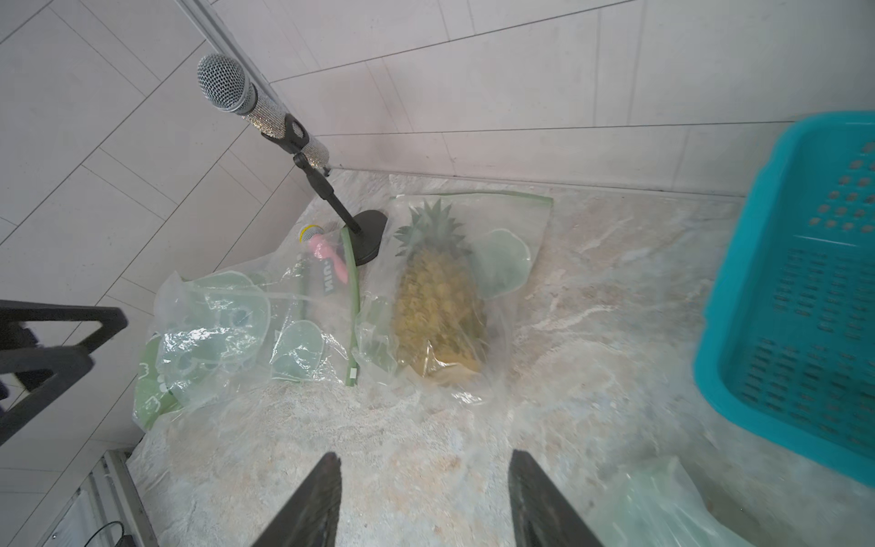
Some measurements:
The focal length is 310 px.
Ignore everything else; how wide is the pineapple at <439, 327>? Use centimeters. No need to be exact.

I'd put it at 9 centimeters.

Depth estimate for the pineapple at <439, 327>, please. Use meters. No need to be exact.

0.31 meters or so.

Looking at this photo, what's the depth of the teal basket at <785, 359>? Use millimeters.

Somewhere near 271 millimeters.

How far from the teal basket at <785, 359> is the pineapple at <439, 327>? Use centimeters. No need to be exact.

Approximately 31 centimeters.

